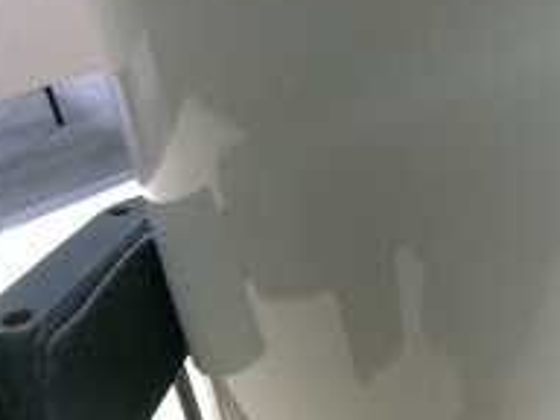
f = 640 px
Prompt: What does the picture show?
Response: A close-up of a smooth, pale surface with shadows across it, beside a dark gripper part, with a bit of grey floor or fabric in the background.

Prompt: Say the depth of point (65, 406).
Response: 7.2 centimetres

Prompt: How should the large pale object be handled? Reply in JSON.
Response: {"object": "large pale smooth object", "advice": "Back away slowly to see all of it before trying a grasp, and avoid pushing against its surface."}

Prompt: i need the depth for the point seen at (491, 156)
Response: 4.4 centimetres

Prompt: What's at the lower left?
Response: It's a dark gripper finger or jaw with round holes in it.

